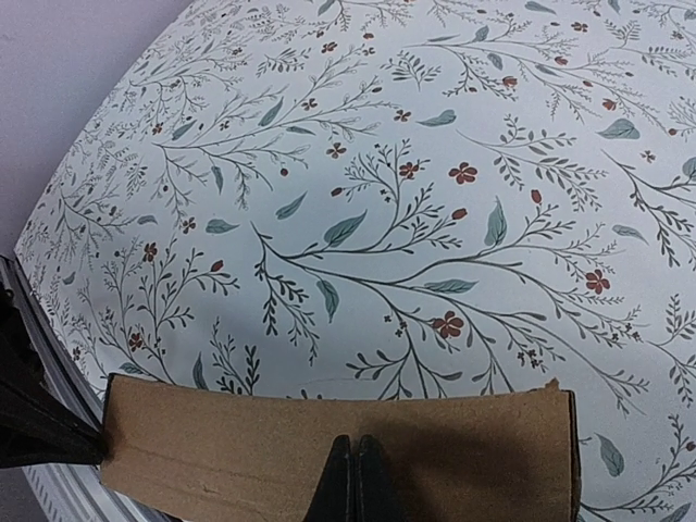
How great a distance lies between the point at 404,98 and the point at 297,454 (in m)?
0.248

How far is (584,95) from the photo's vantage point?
0.215m

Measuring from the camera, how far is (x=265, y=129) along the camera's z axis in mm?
295

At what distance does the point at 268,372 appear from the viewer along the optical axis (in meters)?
0.214

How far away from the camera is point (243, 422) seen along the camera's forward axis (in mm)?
108

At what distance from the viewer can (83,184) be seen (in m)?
0.383

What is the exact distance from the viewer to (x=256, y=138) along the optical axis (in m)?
0.294

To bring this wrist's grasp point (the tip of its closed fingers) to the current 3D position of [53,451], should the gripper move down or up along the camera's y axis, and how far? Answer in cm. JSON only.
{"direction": "down", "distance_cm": 2.3}

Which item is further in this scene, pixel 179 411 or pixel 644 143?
pixel 644 143

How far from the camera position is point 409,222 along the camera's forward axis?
22.2 cm

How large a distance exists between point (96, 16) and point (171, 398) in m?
0.643

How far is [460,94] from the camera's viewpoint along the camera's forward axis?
9.73 inches

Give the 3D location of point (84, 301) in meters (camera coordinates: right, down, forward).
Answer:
(-0.259, 0.042, 0.297)

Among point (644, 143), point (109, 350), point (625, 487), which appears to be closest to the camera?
point (625, 487)

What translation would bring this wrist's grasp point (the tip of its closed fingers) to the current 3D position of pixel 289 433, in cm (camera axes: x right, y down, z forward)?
(-1.9, 0.0, 1.0)

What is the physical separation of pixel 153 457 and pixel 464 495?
0.355 feet

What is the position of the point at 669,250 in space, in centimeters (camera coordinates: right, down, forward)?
(18.8, -0.5, 16.1)

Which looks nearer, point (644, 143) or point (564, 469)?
point (564, 469)

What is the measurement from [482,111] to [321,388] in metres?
0.211

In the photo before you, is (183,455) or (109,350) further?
(109,350)

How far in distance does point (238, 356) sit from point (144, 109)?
35.7cm

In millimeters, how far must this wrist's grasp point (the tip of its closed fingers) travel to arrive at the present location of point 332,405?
16

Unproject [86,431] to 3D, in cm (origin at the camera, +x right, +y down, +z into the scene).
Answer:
(-10.7, 7.0, 11.3)

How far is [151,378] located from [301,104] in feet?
0.818

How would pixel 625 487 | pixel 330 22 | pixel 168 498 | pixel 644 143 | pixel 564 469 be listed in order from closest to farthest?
pixel 564 469, pixel 168 498, pixel 625 487, pixel 644 143, pixel 330 22

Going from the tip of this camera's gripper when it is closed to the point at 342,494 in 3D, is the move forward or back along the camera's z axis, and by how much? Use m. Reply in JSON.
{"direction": "back", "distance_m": 0.029}

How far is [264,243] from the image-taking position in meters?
0.250
